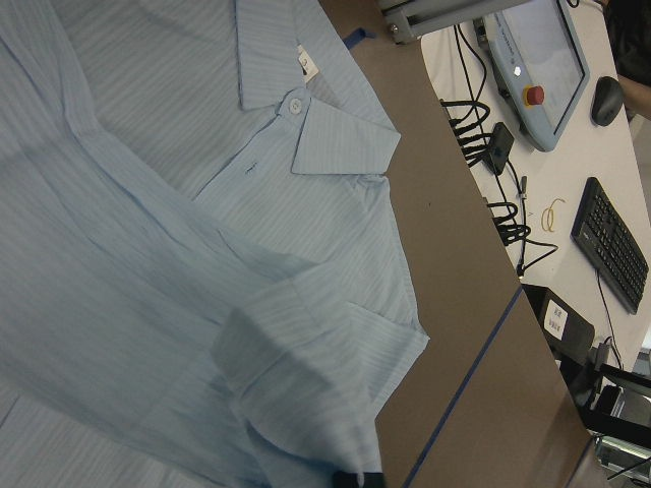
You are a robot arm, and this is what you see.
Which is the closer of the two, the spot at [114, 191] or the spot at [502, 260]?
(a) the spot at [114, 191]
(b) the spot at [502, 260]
(a)

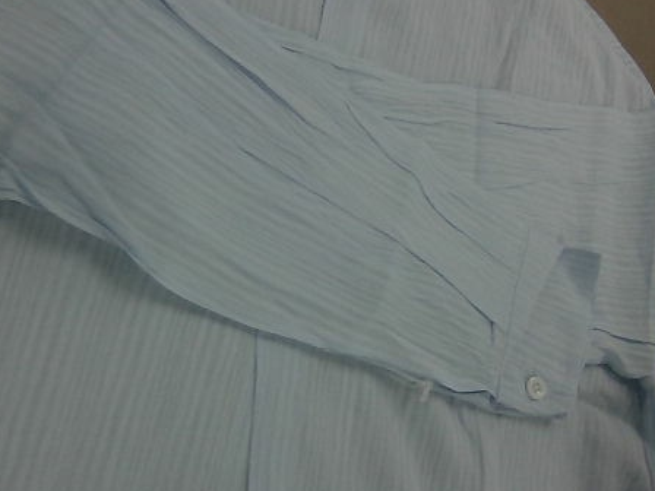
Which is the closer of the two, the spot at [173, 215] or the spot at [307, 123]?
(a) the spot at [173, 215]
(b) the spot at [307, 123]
(a)

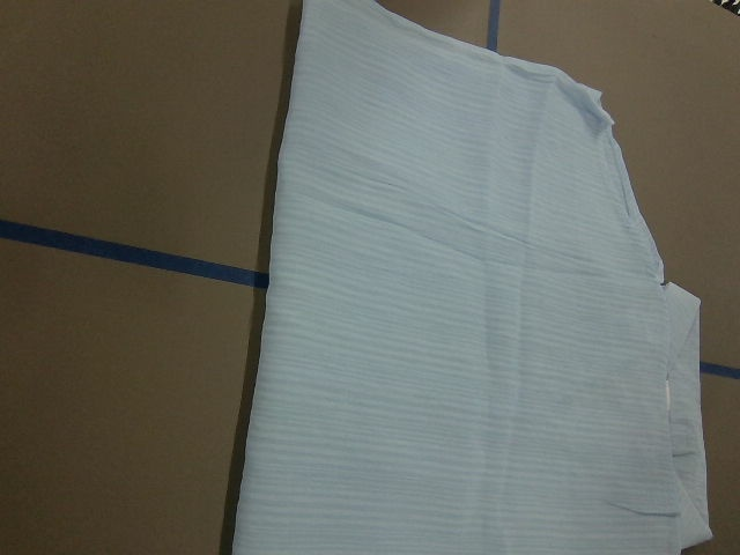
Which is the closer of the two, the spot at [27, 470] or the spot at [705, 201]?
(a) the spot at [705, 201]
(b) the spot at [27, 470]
(b)

